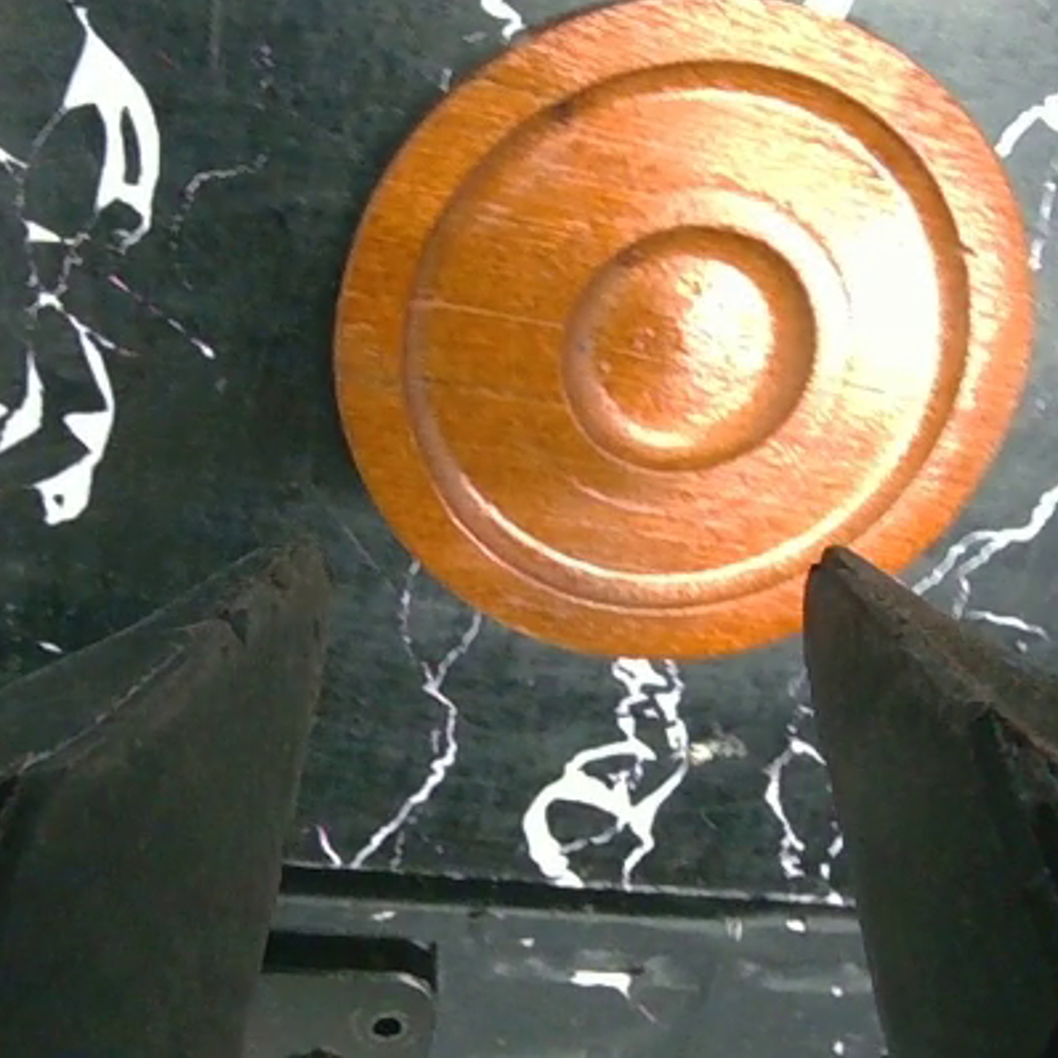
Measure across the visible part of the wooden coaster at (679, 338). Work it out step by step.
Physical size ≈ 10.8 cm
Edges: (338, 325), (1030, 325)
Size in pixels = 1030 − 338 = 692 px
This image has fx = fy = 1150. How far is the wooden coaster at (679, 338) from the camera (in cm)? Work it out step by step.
Depth = focal length × physical size / size in pixels = 1150 × 10.8 / 692 = 17.9 cm
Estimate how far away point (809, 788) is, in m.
0.231
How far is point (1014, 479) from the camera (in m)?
0.207
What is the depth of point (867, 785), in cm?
11.8
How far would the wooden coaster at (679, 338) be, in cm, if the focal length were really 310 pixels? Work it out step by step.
Depth = focal length × physical size / size in pixels = 310 × 10.8 / 692 = 4.8 cm
